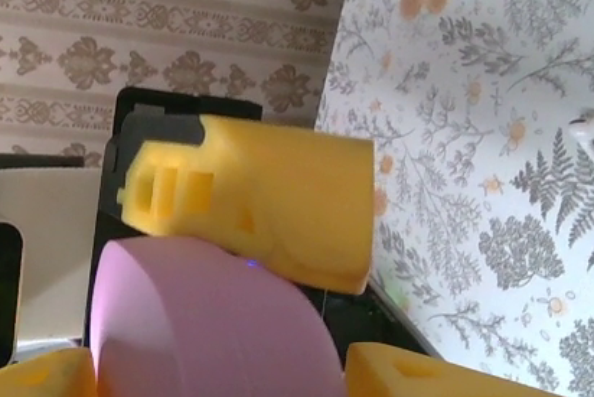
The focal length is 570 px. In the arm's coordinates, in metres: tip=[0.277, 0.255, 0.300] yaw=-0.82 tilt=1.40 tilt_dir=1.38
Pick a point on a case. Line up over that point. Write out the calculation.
Case: pixel (211, 358)
Going straight down, the gripper lands at: (221, 370)
Error right in the image ≈ 0.023 m
Error up in the image ≈ -0.001 m
Image right, in the arm's axes = (cos(yaw), sin(yaw)) = (cos(-0.82), sin(-0.82)) = (0.682, -0.731)
Image up, in the arm's axes = (-sin(yaw), cos(yaw)) = (0.731, 0.682)
Move = error right · image right + error up · image up = 0.023 · (0.682, -0.731) + (-0.001) · (0.731, 0.682) = (0.015, -0.017) m
Target = tip + move = (0.277, 0.255) + (0.015, -0.017) = (0.292, 0.238) m
Distance to move = √(0.015² + (-0.017)²) = 0.023 m
Lined up to begin with (within 0.02 m)? 0.023 ≥ 0.02, so no
